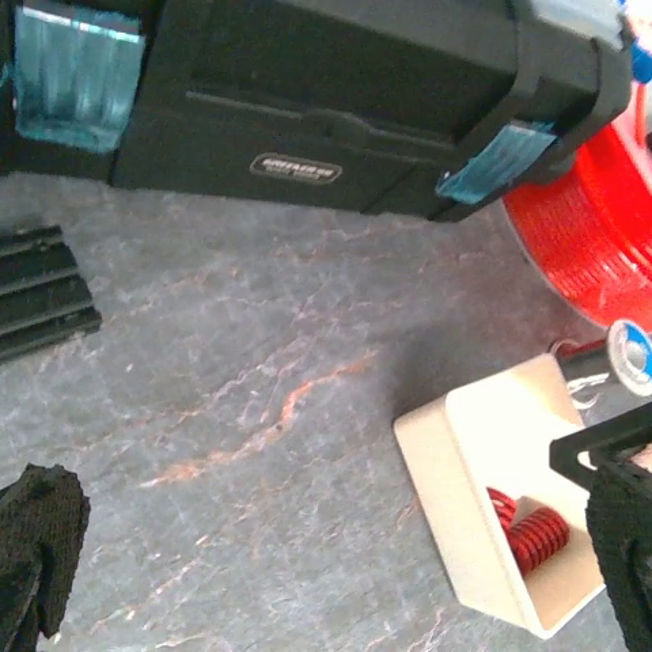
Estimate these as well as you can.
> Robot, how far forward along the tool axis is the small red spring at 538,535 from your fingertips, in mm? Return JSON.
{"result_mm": 200}
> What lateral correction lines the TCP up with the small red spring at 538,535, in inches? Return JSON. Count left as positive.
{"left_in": -5.3}
